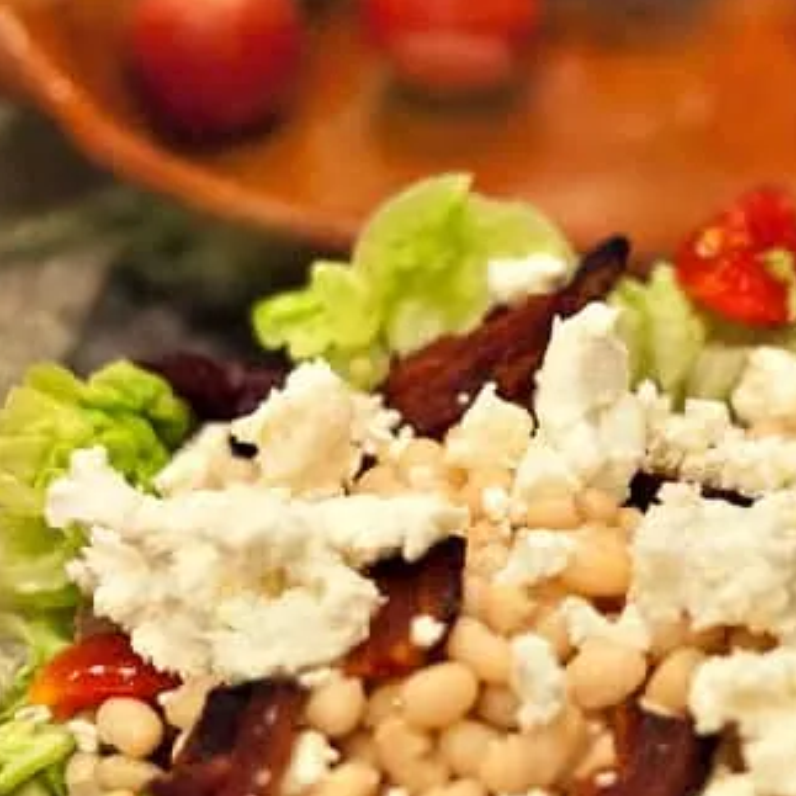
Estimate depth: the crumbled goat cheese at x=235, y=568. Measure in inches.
~17.3 in.

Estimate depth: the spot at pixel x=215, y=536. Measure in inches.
~17.2 in.

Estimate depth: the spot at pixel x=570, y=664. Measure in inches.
~16.9 in.

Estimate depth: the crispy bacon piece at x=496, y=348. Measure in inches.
~18.9 in.

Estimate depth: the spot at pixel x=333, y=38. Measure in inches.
~23.0 in.

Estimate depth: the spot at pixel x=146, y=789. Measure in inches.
~17.0 in.

